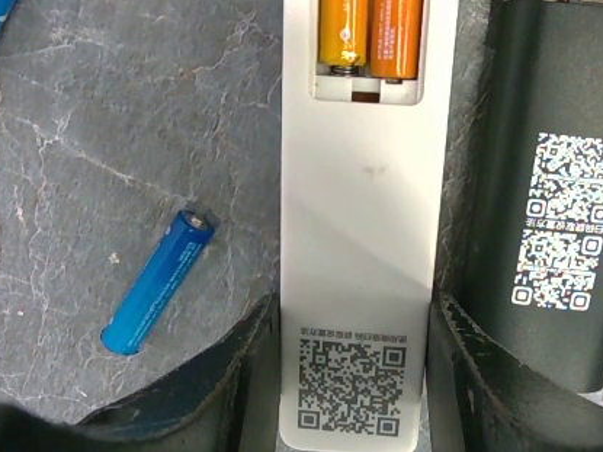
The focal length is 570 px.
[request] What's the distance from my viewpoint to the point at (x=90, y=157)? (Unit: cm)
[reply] Looks like 15.3 centimetres.
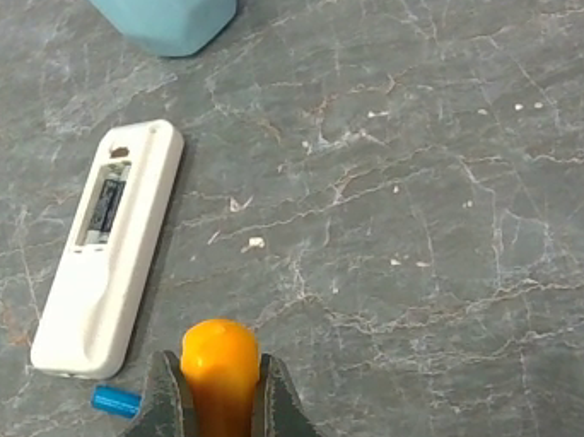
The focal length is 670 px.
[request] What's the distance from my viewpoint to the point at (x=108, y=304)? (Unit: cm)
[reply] Looks like 28.6 centimetres.
